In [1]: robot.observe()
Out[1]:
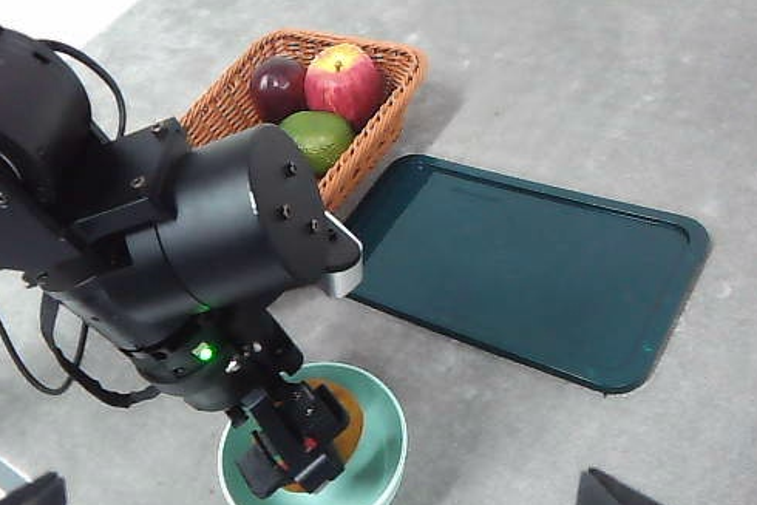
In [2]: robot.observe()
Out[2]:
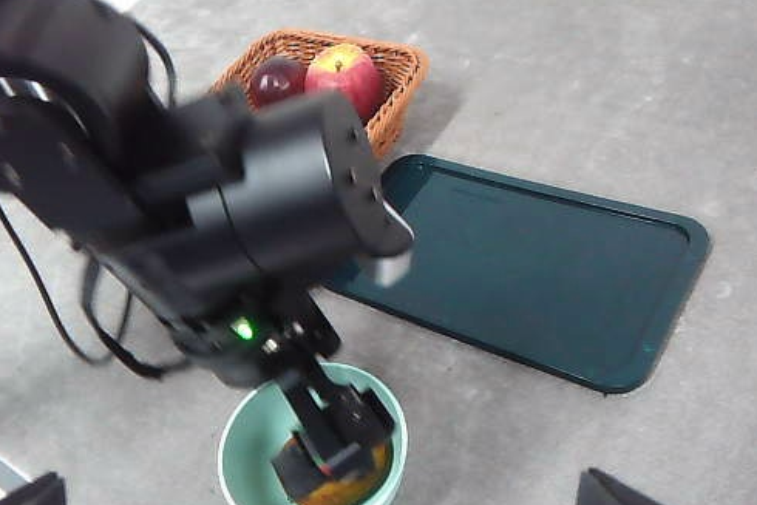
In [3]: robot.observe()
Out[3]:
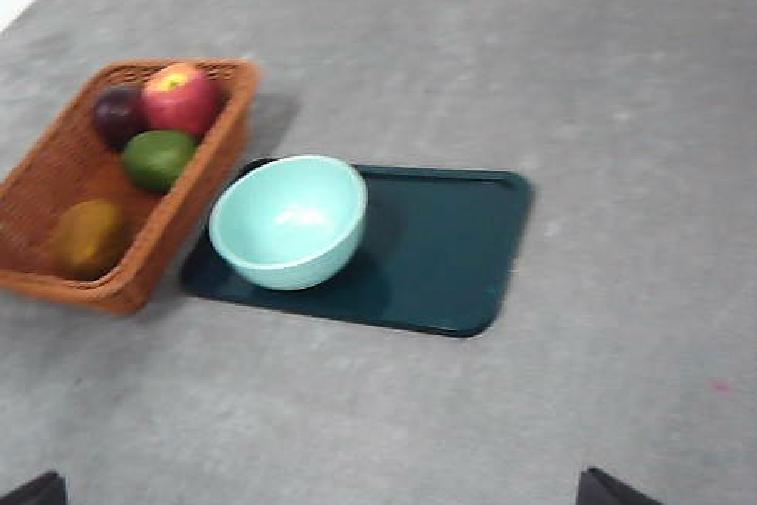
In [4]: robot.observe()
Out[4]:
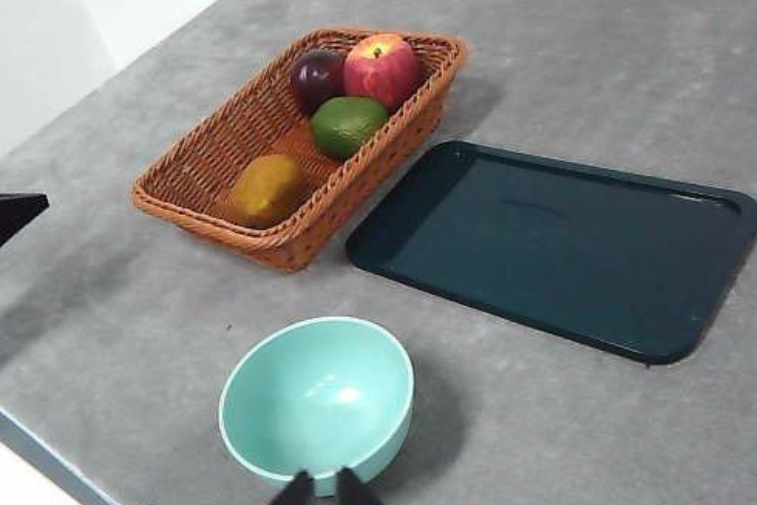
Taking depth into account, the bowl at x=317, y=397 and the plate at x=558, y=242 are 0.213 m apart.
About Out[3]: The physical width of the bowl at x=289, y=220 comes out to 0.123 m.
